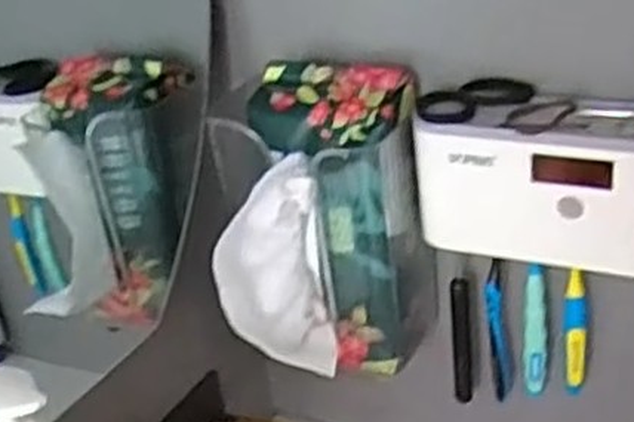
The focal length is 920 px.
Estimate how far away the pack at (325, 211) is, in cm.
63.8
